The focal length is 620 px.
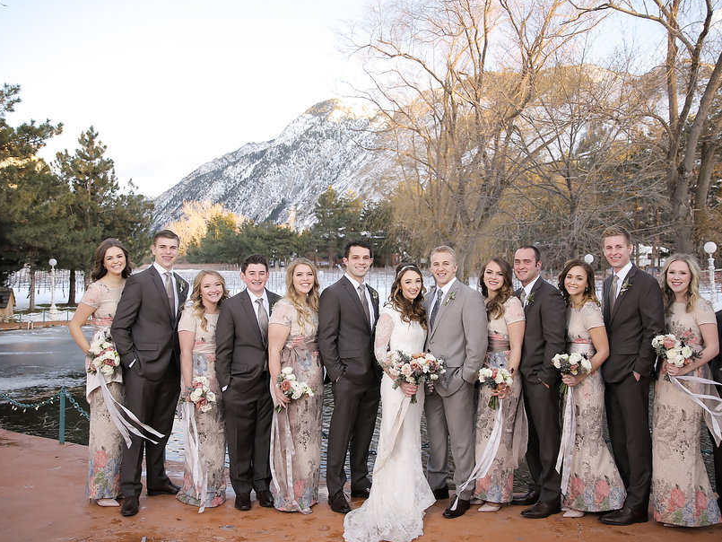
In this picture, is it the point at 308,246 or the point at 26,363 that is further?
the point at 308,246

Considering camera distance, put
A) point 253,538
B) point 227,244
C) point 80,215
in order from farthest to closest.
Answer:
point 227,244
point 80,215
point 253,538

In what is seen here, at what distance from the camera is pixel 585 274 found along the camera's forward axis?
4998mm

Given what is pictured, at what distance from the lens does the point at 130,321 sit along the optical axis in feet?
17.4

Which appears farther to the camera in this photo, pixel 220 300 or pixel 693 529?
pixel 220 300

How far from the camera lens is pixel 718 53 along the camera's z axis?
15.2 m

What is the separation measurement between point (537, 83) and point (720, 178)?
12851mm

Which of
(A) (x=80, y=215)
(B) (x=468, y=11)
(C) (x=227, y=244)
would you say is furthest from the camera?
(C) (x=227, y=244)

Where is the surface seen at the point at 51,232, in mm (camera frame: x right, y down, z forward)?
(-13725, -1681, 28097)

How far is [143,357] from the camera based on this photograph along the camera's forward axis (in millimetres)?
5305

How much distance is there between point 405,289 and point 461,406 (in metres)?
1.09

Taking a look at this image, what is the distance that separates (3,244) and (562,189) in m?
23.7

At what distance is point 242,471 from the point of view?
5.30 meters

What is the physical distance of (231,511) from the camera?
17.0ft

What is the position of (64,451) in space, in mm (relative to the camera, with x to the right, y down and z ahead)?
(-3319, 2026, 7030)

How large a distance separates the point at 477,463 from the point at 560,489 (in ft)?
2.31

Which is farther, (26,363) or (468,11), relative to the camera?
(468,11)

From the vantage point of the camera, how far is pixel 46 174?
31.0 metres

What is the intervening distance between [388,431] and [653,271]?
34.8 meters

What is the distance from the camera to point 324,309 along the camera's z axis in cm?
523

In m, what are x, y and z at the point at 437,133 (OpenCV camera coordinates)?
(2.60, -4.67, 21.07)

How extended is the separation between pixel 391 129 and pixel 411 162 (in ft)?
4.43

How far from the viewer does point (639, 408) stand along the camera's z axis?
15.6ft
